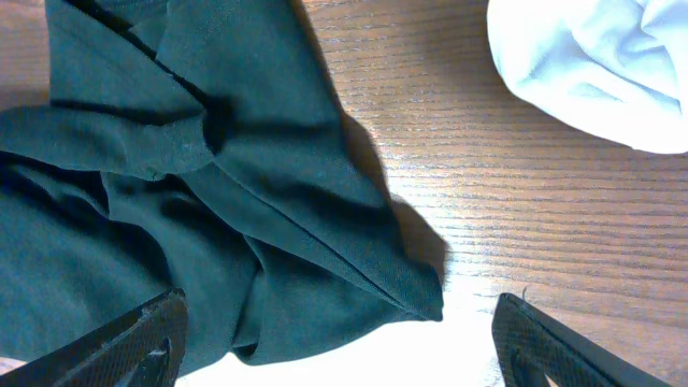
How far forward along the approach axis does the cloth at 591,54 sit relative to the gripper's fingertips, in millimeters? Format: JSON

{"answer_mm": 91}

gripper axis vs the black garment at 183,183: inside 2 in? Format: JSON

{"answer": false}

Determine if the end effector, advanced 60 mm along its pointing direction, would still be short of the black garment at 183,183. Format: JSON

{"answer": true}

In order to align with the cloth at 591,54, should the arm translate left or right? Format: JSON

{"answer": "right"}

